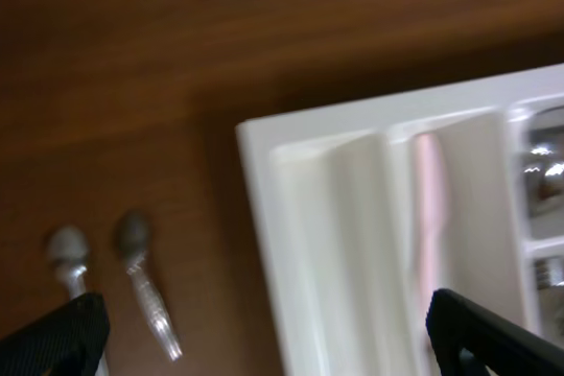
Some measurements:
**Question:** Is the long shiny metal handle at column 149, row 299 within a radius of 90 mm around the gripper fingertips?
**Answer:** no

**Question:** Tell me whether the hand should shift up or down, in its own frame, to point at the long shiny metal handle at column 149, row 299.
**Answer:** down

